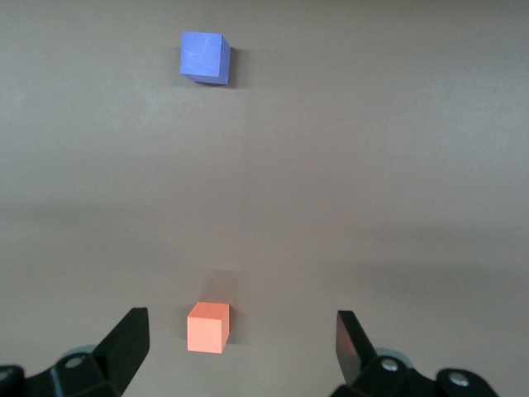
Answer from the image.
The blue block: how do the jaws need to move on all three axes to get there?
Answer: left: 7.7cm, then up: 23.0cm, then forward: 33.2cm
